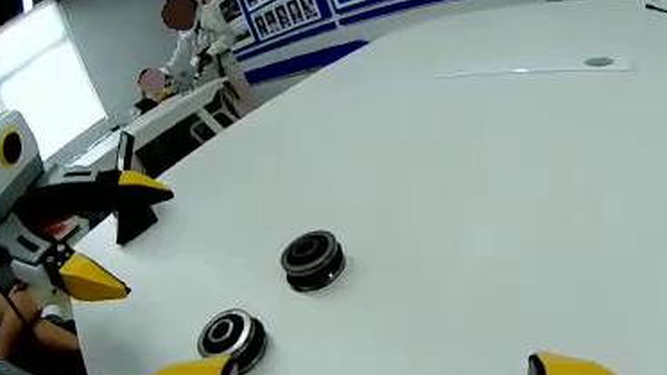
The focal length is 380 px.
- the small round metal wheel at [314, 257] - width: 0.039 meters
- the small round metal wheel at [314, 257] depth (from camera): 0.241 meters
